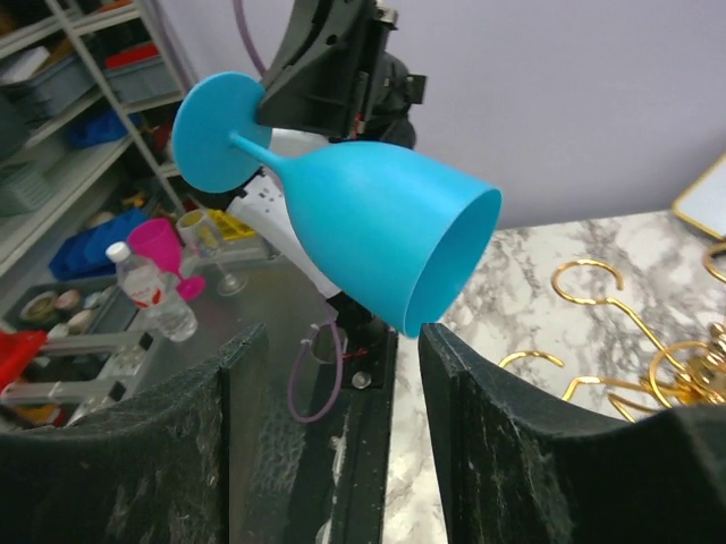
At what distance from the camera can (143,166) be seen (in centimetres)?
288.1

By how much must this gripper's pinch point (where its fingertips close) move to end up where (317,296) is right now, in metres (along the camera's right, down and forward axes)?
(-0.086, 0.025, 0.718)

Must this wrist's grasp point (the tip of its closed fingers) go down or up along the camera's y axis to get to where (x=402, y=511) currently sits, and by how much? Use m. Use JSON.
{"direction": "down", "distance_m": 0.272}

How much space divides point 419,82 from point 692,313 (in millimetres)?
521

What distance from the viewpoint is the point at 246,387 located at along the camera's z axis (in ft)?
0.38

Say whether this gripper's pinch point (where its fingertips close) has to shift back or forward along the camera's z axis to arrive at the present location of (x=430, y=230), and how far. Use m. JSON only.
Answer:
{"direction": "forward", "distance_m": 0.023}

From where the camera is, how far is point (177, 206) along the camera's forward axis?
2.73 metres

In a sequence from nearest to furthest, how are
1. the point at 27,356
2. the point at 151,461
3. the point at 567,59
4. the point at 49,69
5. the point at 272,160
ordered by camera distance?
1. the point at 151,461
2. the point at 272,160
3. the point at 567,59
4. the point at 27,356
5. the point at 49,69

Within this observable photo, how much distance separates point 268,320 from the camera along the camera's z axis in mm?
854

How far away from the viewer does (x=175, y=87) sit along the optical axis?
2.19 meters

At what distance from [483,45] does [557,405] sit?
0.72m

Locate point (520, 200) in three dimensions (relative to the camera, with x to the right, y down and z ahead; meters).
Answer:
(0.299, -0.143, 0.861)

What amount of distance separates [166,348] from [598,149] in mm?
882

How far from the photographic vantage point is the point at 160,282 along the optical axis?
31.48 inches

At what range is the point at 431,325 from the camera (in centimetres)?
14.0

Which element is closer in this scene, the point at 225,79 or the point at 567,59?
the point at 225,79

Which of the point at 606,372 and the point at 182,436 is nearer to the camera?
the point at 182,436

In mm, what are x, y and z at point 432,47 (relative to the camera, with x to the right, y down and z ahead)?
(105, -354, 691)

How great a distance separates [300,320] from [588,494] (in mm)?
798

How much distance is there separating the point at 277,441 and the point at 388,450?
169 millimetres

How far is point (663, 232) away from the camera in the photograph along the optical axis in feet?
2.47

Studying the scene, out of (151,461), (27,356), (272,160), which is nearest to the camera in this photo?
(151,461)

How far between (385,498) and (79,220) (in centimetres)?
274.4

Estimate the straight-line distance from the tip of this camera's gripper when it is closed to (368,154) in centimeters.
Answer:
9.1

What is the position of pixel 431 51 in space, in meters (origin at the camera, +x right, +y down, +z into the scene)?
(0.104, -0.350, 0.697)

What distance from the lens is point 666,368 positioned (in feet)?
1.91
